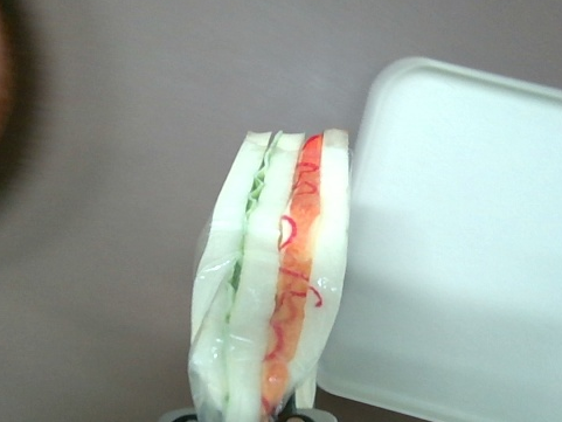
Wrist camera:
cream tray position in the image: column 498, row 262
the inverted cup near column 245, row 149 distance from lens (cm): Inverted cup not visible
